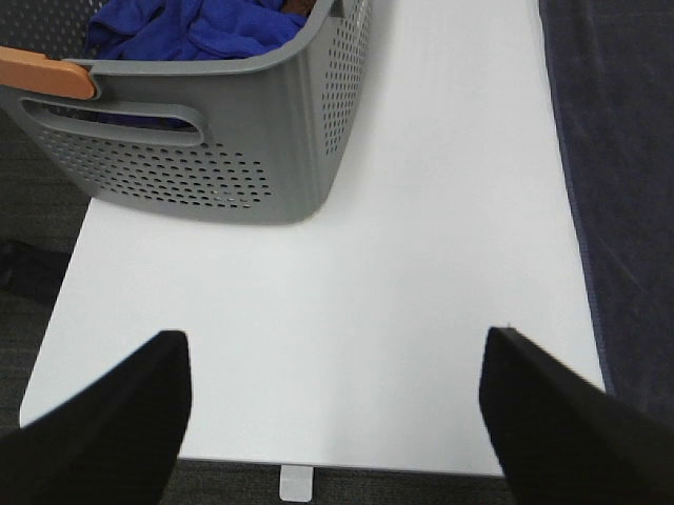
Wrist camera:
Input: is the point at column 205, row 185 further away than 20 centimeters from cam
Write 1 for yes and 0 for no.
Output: 1
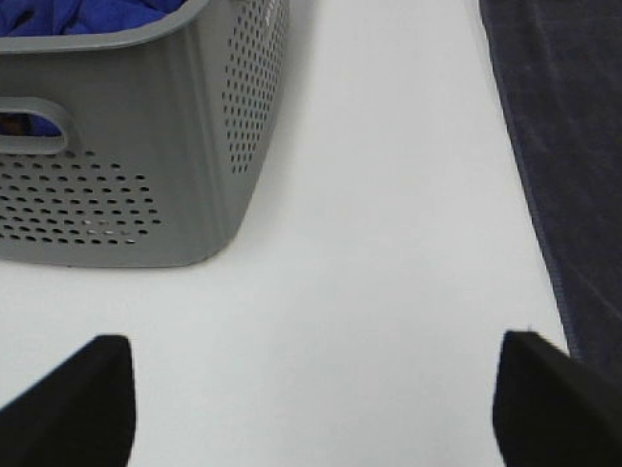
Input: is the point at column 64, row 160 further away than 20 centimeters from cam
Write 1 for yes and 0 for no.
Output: 1
